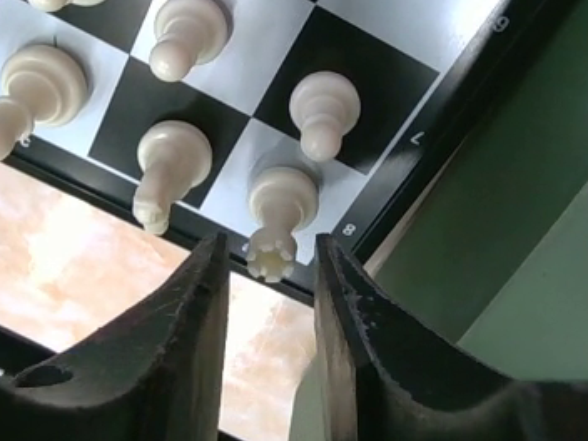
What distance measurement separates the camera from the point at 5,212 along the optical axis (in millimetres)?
202

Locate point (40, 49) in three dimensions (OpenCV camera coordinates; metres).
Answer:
(-0.058, -0.039, 0.146)

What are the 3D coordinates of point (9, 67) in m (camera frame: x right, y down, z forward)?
(-0.065, -0.035, 0.146)

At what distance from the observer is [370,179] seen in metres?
0.16

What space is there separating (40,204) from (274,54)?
0.316 feet

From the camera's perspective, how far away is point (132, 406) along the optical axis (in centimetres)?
5.8

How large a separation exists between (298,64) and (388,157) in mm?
32

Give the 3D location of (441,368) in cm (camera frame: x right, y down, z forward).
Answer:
(1.7, 1.7, 7.9)

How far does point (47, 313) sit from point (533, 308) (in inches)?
6.24

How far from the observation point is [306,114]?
5.60 inches

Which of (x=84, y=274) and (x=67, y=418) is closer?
(x=67, y=418)

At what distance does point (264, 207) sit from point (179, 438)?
0.08 m

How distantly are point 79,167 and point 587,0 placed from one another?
0.12 meters

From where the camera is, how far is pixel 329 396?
114mm

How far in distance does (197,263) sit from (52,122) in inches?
2.21

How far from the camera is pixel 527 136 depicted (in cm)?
13.1

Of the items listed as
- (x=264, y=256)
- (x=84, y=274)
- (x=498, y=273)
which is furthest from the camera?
(x=84, y=274)

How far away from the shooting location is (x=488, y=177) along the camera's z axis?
14.2 cm

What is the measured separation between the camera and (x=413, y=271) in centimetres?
16.6

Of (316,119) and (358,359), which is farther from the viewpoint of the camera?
(316,119)

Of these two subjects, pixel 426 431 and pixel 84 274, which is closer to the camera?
pixel 426 431

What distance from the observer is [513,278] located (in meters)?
0.12

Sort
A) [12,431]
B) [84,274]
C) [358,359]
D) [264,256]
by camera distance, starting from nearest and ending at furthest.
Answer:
[12,431], [358,359], [264,256], [84,274]
